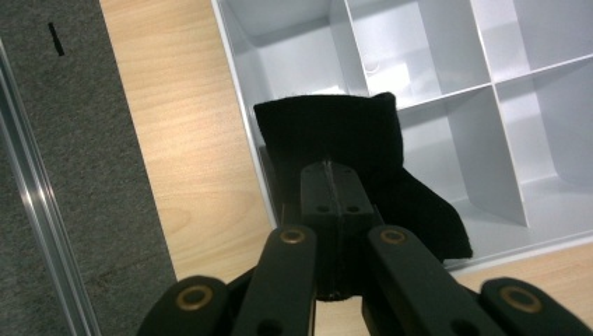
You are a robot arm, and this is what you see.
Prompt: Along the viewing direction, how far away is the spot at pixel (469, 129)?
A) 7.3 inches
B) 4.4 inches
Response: A

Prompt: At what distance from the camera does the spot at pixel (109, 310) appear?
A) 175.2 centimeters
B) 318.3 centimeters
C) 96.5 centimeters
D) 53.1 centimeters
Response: C

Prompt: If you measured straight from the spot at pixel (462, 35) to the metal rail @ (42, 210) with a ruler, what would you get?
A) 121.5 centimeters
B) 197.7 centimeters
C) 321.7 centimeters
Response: A

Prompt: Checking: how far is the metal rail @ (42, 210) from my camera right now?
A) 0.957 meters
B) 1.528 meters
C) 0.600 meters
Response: A

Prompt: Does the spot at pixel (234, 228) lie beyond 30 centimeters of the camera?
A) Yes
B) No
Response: B

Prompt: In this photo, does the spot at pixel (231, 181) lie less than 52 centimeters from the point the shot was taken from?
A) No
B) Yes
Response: B

